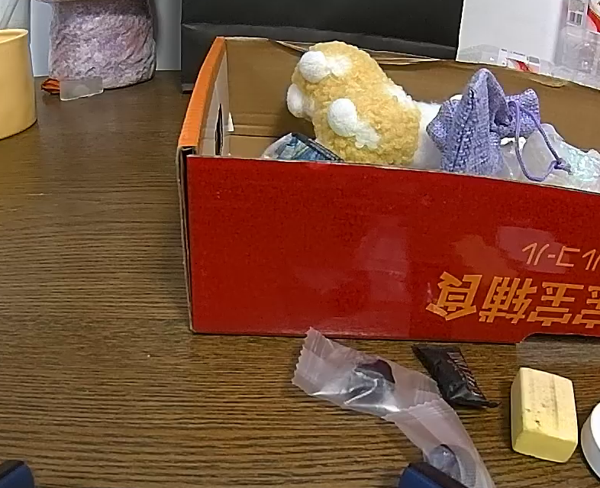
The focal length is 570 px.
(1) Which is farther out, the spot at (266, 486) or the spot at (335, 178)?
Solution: the spot at (335, 178)
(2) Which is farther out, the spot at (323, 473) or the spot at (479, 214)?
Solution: the spot at (479, 214)
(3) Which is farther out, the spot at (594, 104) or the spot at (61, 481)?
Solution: the spot at (594, 104)
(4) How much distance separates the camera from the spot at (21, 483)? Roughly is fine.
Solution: 118 millimetres
